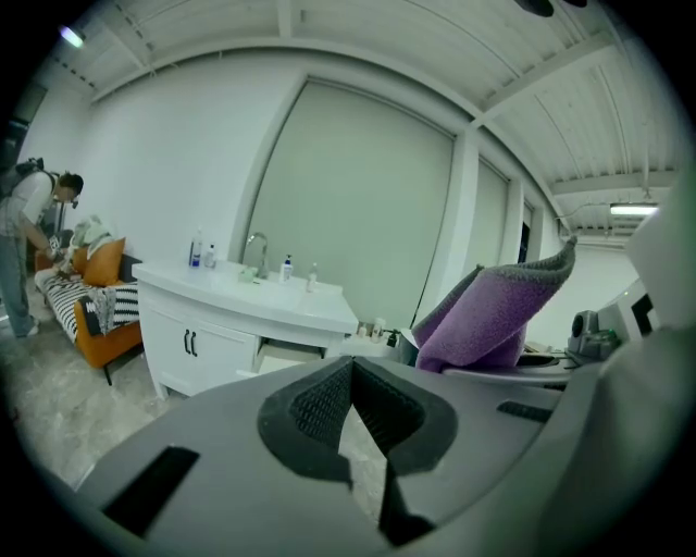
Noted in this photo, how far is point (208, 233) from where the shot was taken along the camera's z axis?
0.819 metres

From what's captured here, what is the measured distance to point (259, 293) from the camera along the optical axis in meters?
0.789

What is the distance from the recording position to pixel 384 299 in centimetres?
133.8

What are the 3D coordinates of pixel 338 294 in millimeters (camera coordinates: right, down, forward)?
(-67, 107, 1002)

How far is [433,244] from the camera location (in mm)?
1354

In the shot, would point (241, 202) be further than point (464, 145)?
No

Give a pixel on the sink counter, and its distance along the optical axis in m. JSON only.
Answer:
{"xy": [250, 294], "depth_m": 0.761}

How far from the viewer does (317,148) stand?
3.381 feet

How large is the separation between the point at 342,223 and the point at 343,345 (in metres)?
0.883

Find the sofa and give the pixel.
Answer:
(107,339)

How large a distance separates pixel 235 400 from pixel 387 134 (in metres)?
1.680

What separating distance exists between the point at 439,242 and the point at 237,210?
5.146 feet

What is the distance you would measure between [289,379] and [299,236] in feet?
3.773

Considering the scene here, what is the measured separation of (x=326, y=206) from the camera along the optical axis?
112.2 cm

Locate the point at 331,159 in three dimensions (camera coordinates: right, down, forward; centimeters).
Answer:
(-13.8, -87.8, 106.7)

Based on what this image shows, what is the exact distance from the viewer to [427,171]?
4.037 ft

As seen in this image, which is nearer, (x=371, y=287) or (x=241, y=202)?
(x=241, y=202)

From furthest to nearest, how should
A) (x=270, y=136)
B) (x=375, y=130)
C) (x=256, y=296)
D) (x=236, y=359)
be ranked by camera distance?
(x=375, y=130), (x=270, y=136), (x=256, y=296), (x=236, y=359)

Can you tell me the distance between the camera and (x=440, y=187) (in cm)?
127.9

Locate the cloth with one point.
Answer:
(489, 322)
